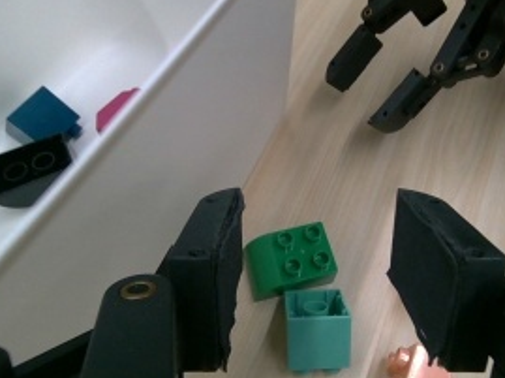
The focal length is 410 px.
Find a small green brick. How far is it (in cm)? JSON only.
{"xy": [290, 254], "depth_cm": 22.5}
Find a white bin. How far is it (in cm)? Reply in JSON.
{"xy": [2, 273], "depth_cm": 8.9}
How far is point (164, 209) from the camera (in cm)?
15.8
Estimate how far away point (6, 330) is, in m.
0.100
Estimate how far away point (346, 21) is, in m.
0.357
